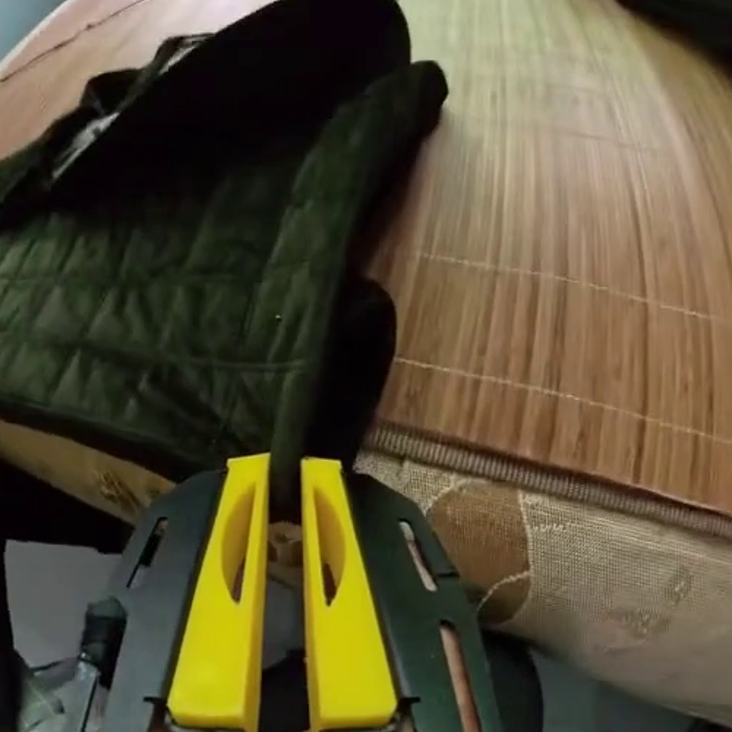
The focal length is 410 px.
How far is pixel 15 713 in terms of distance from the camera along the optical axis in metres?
0.255

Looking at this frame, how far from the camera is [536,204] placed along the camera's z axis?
0.289 metres

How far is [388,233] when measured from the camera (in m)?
0.294

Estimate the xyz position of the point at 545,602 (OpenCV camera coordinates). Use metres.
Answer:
(0.110, 0.126, 0.197)

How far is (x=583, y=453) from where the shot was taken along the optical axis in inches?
8.49

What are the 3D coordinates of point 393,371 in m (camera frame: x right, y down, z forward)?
(0.016, 0.003, 0.252)

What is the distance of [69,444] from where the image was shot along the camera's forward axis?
277 millimetres

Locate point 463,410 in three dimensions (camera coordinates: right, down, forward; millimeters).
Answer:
(57, 24, 236)

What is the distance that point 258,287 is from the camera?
9.46 inches

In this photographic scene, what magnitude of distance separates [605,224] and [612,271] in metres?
0.042

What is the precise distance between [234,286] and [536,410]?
0.632 feet

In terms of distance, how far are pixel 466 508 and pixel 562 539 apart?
0.193ft

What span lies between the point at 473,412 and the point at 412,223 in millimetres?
144

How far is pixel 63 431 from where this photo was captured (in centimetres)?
23.4

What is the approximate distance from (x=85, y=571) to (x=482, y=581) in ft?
3.815

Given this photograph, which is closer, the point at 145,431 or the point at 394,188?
the point at 145,431

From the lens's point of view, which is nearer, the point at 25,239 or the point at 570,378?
the point at 570,378

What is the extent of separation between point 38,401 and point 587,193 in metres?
0.436

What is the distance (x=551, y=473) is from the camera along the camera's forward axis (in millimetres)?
214

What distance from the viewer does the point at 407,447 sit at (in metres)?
0.232
